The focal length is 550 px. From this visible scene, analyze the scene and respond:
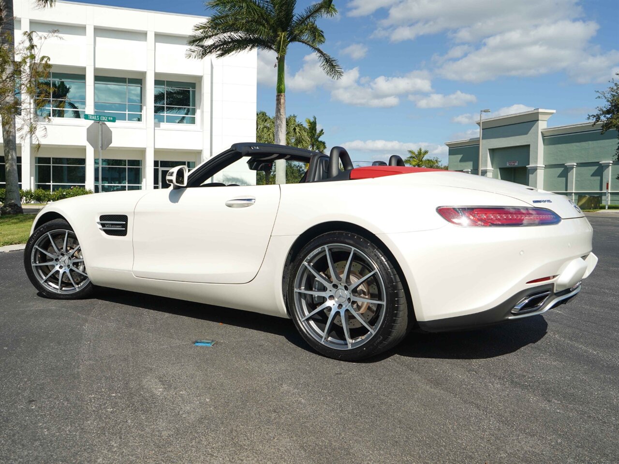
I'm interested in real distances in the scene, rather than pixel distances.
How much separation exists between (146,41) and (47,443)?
32038mm

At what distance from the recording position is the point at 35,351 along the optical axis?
11.3 ft

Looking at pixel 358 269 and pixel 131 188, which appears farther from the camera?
pixel 131 188

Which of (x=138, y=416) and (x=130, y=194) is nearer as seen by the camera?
(x=138, y=416)

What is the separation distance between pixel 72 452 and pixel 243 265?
1756 mm

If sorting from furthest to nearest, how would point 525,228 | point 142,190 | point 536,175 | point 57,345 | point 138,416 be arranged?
point 536,175
point 142,190
point 57,345
point 525,228
point 138,416

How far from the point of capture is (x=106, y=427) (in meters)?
2.36

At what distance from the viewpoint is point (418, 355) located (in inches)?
134

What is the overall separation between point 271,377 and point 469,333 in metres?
1.65

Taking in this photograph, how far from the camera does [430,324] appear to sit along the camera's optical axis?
9.78 feet

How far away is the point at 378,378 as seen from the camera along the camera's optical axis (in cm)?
299

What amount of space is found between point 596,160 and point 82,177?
115ft

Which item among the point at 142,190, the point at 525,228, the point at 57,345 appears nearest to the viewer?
the point at 525,228

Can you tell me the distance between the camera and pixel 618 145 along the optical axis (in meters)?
37.0

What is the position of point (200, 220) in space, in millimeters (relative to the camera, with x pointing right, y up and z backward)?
(-778, 85, -3926)

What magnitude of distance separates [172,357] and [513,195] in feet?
7.36

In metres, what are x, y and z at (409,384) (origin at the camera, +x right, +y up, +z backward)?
(0.53, -0.81, -2.89)

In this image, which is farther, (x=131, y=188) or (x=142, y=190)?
(x=131, y=188)

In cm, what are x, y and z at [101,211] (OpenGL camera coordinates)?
(-174, 17, -460)

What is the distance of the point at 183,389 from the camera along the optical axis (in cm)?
281

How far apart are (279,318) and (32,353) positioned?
1789 mm

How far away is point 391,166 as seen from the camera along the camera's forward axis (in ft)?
12.1

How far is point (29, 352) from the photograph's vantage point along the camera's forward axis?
341cm
